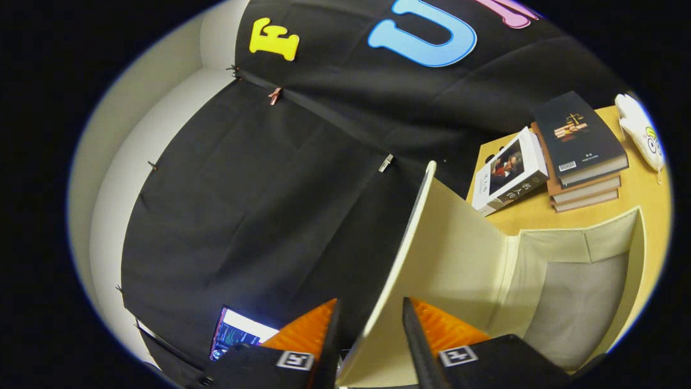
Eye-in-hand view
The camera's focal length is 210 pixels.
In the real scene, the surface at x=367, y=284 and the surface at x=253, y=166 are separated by 83.1 cm, point to point.
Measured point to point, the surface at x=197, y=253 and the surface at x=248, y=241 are 30.5 cm apart.
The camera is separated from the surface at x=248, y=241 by 83.7 cm.
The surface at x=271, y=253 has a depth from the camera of 83.9 cm.
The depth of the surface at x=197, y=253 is 77.5 cm.
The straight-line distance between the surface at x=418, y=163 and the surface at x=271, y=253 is 85.3 cm.
